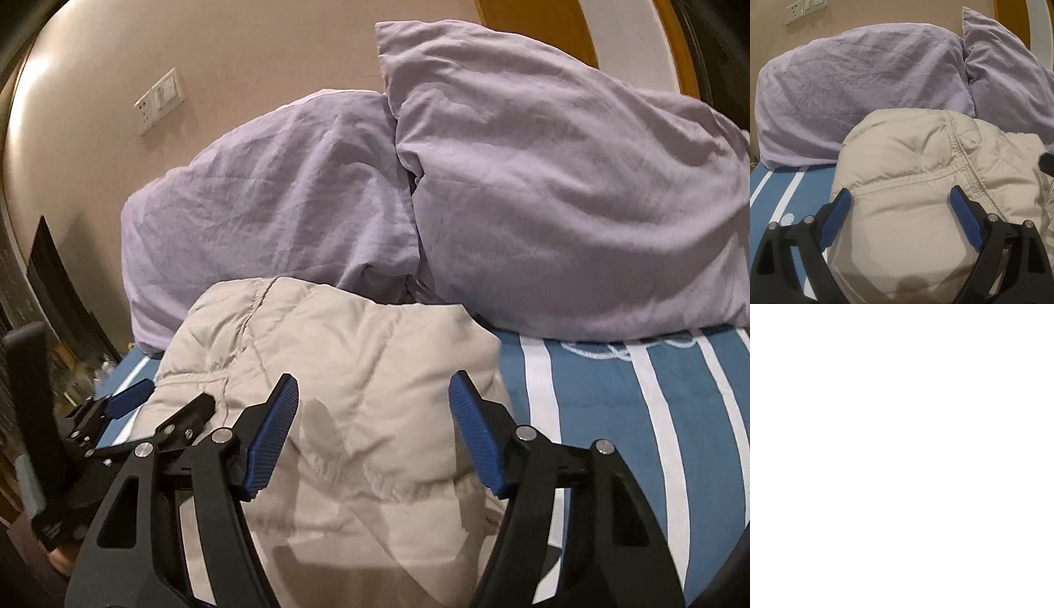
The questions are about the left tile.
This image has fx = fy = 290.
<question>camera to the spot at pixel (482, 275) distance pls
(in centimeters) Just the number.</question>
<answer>26.6</answer>
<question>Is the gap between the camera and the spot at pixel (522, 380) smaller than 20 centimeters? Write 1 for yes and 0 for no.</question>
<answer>0</answer>
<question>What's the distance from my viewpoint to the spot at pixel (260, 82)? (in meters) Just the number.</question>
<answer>0.326</answer>
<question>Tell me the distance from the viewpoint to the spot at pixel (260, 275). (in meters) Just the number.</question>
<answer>0.334</answer>
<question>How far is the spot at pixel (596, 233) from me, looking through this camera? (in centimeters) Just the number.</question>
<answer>19.4</answer>
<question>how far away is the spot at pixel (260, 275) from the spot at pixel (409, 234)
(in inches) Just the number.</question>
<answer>7.2</answer>
